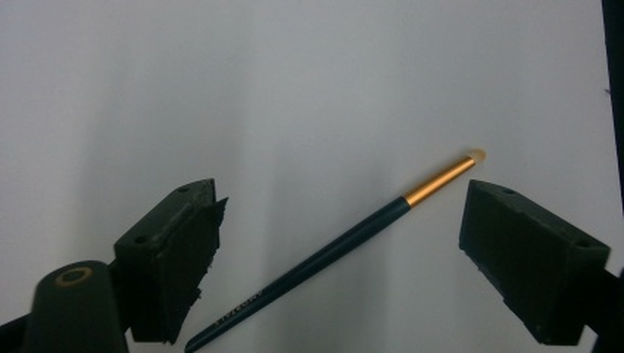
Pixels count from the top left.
The slim brush at 353,236 and the spot at pixel 521,143: distance, in cm? Answer: 9.6
how far away is the spot at pixel 25,162 from the spot at pixel 599,277
In cm, please. Answer: 20.7
Distance, the spot at pixel 249,284 to the spot at pixel 87,155, in cm? Answer: 9.6
Checking: how far is the slim brush at 353,236 from my camera right now, in cm? Answer: 14.0
How far away from the viewer does the spot at pixel 599,277 sit, in cm? Answer: 6.3
